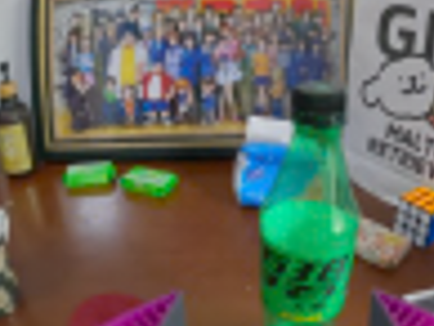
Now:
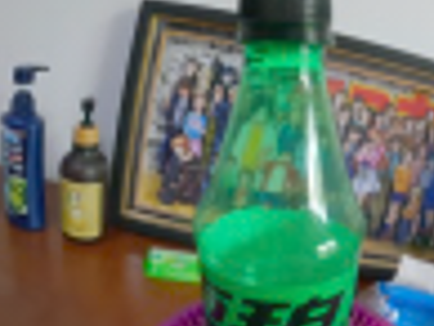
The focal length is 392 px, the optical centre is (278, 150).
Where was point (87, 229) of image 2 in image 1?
[21, 164]
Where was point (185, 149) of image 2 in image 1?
[83, 83]
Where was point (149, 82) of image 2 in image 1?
[48, 40]
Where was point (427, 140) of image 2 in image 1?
[277, 27]
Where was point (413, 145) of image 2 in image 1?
[264, 33]
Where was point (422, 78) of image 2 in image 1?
out of view
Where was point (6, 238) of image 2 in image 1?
out of view
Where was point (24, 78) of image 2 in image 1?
out of view
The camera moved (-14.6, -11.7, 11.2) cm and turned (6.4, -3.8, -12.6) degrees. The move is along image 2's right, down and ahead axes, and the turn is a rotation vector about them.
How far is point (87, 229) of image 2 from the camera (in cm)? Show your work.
Same point in image 1: (21, 164)
Lens distortion: too large to triangulate
Estimated depth ≈ 50.1 cm
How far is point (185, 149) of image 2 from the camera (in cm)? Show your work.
Same point in image 1: (83, 83)
Lens distortion: too large to triangulate
Estimated depth ≈ 56.4 cm
